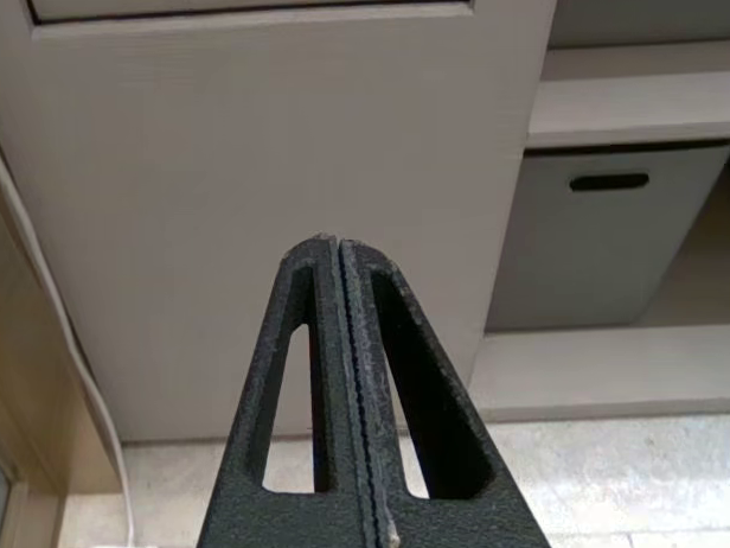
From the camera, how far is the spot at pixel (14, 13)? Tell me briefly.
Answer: Maybe 484 mm.
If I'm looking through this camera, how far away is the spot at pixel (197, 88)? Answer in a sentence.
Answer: It's about 542 mm away.
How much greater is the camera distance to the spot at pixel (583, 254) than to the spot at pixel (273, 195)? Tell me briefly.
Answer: 254 mm behind.
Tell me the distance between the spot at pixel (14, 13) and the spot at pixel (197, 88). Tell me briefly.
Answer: Straight line: 130 mm.
